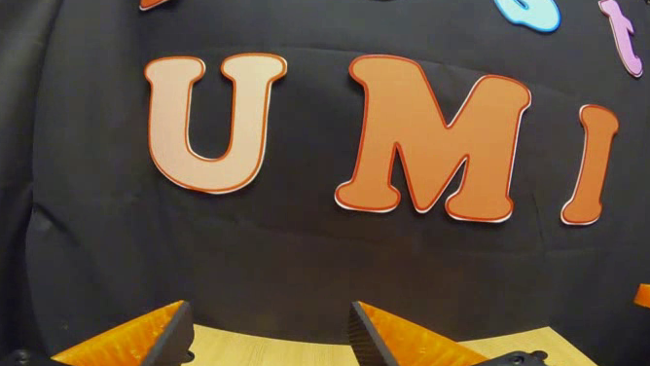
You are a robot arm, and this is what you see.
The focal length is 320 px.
Q1. How far away from the viewer does the wooden table located at [241, 362] sit? A rough figure will do. Use a full sentence.
A1. The distance from the camera to the wooden table located at [241, 362] is 0.55 m.

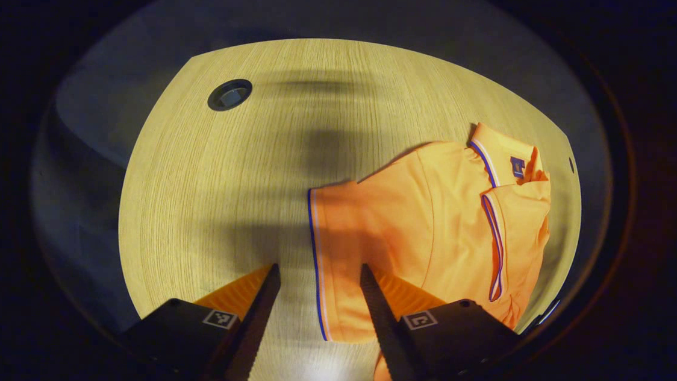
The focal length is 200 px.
Q2. How far away from the viewer does the pale wood-grain tabletop located at [223, 198] sit? A rough figure will do. Use a full sentence.
A2. The distance from the camera to the pale wood-grain tabletop located at [223, 198] is 0.15 m.

